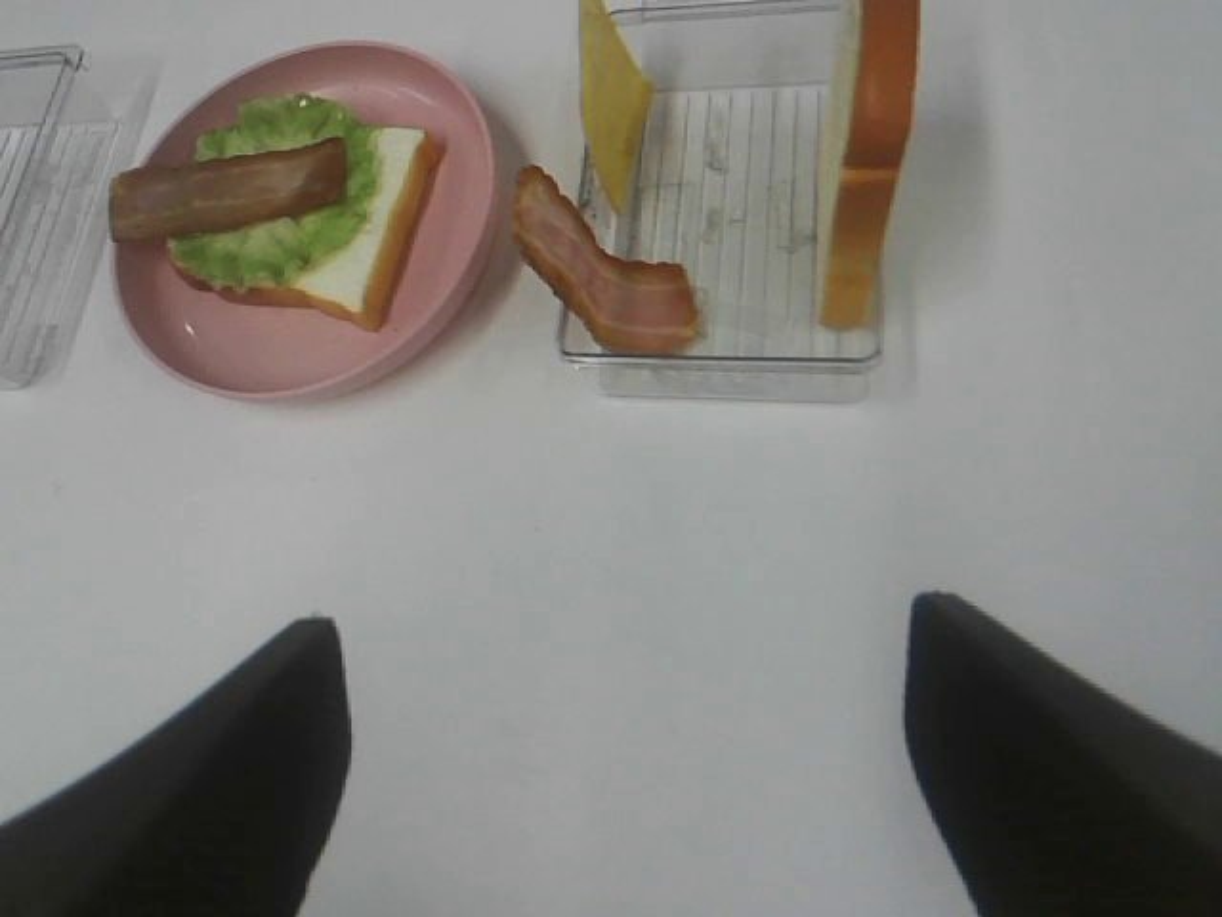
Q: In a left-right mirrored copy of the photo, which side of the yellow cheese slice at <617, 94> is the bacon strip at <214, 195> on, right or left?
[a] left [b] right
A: b
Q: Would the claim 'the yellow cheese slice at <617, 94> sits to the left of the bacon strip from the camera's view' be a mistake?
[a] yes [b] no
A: a
